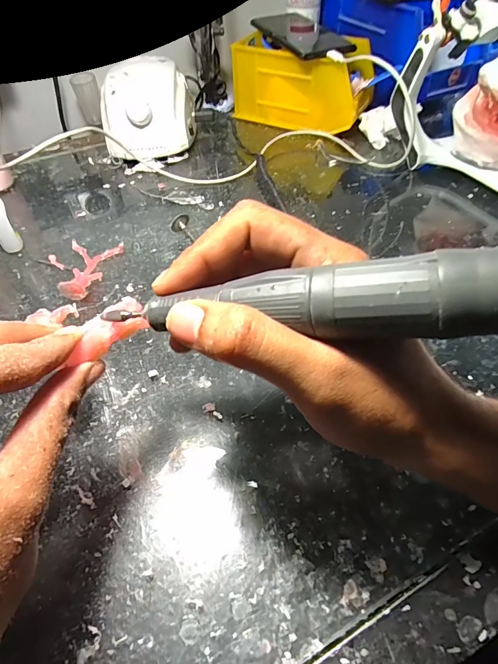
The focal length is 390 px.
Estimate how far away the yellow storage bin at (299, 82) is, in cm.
52.0
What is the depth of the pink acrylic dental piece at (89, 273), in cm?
33.7
